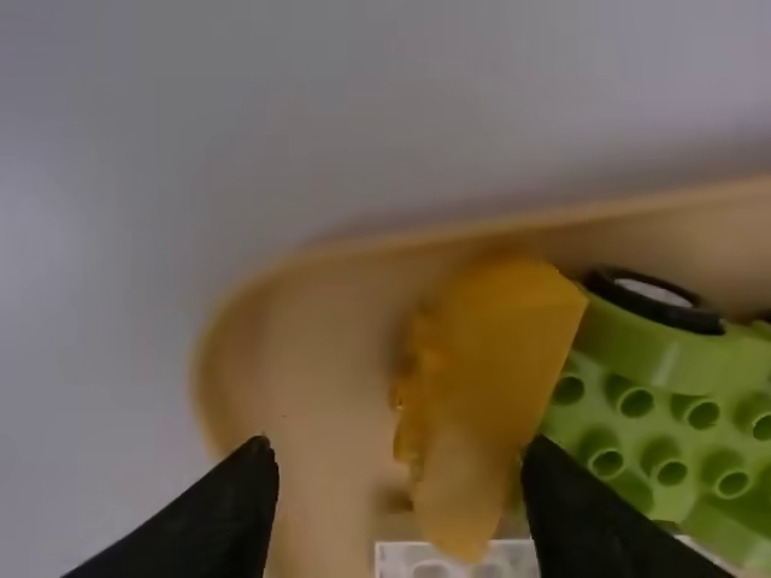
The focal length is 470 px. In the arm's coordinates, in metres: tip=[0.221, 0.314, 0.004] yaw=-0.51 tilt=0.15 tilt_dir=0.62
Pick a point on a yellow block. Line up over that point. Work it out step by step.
Yellow block: at (488, 384)
Spot straight below the gripper: (393, 421)
Gap right in the image: about 0.018 m
Gap up in the image: about 0.017 m
Image right, in the arm's axes = (cos(yaw), sin(yaw)) = (cos(-0.51), sin(-0.51)) = (0.873, -0.488)
Image up, in the arm's axes = (-sin(yaw), cos(yaw)) = (0.488, 0.873)
Move = gap right * image right + gap up * image up = 0.018 * (0.873, -0.488) + 0.017 * (0.488, 0.873) = (0.024, 0.006) m
Goal = tip + move = (0.221, 0.314) + (0.024, 0.006) = (0.245, 0.320) m
Distance to move = sqrt(0.024^2 + 0.006^2) = 0.025 m
Lined up already (within 0.02 m)? 0.025 >= 0.02, so no
